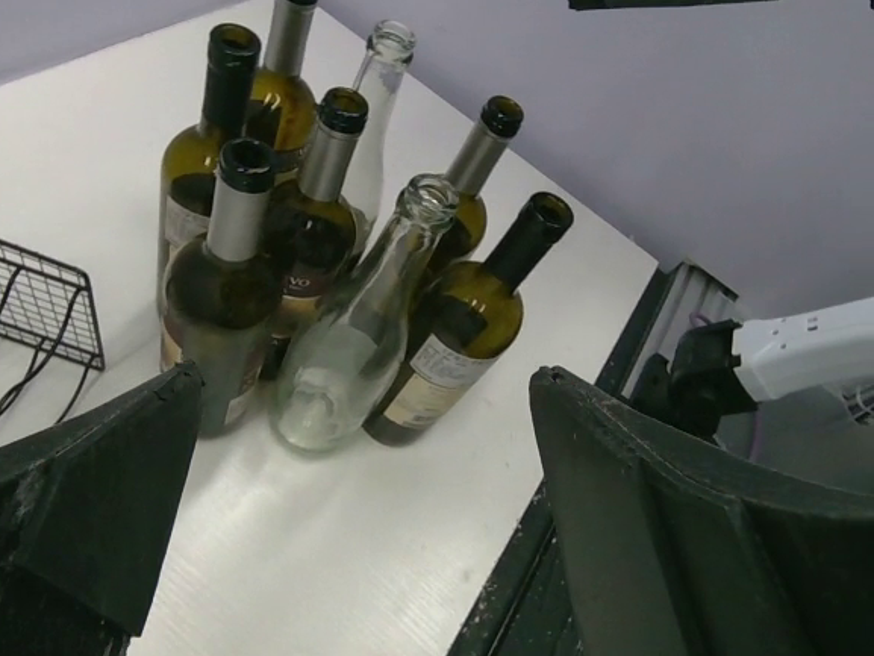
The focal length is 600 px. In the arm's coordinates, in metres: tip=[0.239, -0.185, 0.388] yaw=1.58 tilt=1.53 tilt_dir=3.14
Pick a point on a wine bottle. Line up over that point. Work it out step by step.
Wine bottle: pixel (223, 288)
Going straight down, the gripper lands at: (230, 628)
Offset right in the picture ≈ -0.046 m
Offset up in the picture ≈ 0.143 m
Picture right, in the arm's axes = (cos(yaw), sin(yaw)) = (cos(1.58), sin(1.58)) = (-0.009, 1.000)
Picture up, in the arm's axes = (-sin(yaw), cos(yaw)) = (-1.000, -0.009)
Move = offset right × picture right + offset up × picture up = -0.046 × (-0.009, 1.000) + 0.143 × (-1.000, -0.009) = (-0.143, -0.047) m
Goal = tip + move = (0.239, -0.185) + (-0.143, -0.047) = (0.096, -0.232) m
Distance to move = √((-0.143)² + (-0.047)²) = 0.151 m
Lined up before the move (within 0.02 m)? 0.151 ≥ 0.02, so no
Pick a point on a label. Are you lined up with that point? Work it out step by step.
Label: pixel (444, 374)
Going straight down, the gripper lands at: (230, 628)
Offset right in the picture ≈ 0.119 m
Offset up in the picture ≈ 0.152 m
Picture right, in the arm's axes = (cos(yaw), sin(yaw)) = (cos(1.58), sin(1.58)) = (-0.009, 1.000)
Picture up, in the arm's axes = (-sin(yaw), cos(yaw)) = (-1.000, -0.009)
Move = offset right × picture right + offset up × picture up = 0.119 × (-0.009, 1.000) + 0.152 × (-1.000, -0.009) = (-0.153, 0.118) m
Goal = tip + move = (0.239, -0.185) + (-0.153, 0.118) = (0.086, -0.067) m
Distance to move = √((-0.153)² + 0.118²) = 0.193 m
Lined up (within 0.02 m)? 0.193 ≥ 0.02, so no
